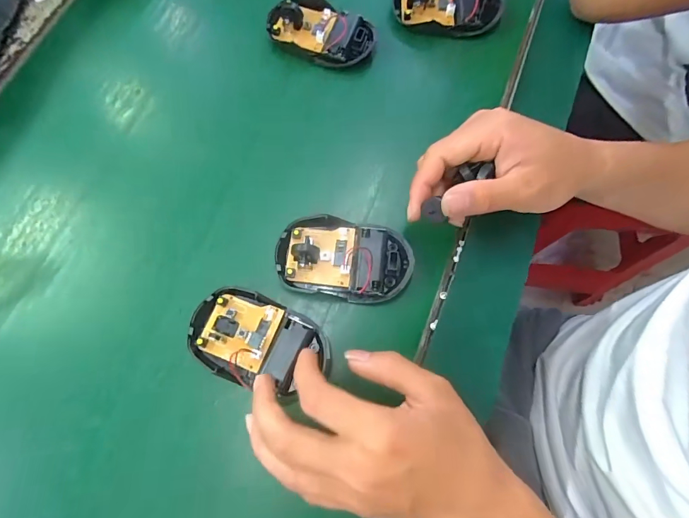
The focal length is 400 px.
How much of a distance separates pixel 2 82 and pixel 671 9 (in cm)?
55.6

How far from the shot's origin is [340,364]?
27.7 centimetres

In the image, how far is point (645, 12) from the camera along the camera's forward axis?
325mm

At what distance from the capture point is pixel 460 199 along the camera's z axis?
240 millimetres

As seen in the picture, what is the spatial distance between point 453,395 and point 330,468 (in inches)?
3.13

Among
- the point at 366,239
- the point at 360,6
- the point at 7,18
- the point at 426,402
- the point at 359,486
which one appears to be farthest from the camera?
the point at 360,6

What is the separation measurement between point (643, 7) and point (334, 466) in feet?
1.345

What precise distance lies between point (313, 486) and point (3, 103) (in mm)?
396

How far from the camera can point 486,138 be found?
24.5 centimetres

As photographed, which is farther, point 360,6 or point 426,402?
point 360,6

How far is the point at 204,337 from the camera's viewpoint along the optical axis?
0.270 m

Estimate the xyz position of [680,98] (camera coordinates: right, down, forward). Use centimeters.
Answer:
(41.5, -19.8, 49.0)

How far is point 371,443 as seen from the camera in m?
0.196

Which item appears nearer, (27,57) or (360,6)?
(27,57)

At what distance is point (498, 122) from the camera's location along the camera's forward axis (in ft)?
0.805

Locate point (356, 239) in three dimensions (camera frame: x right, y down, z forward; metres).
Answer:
(0.009, -0.014, 0.296)

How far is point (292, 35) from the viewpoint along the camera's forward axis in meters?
0.350

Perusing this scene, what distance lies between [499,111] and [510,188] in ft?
0.163

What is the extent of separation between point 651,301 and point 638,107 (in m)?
0.309

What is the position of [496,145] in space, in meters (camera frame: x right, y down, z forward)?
(0.094, -0.070, 0.247)

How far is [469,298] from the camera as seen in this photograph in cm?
29.1

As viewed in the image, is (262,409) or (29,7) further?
(29,7)

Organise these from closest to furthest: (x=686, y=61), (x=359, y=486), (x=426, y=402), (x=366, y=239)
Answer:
(x=359, y=486) → (x=426, y=402) → (x=366, y=239) → (x=686, y=61)
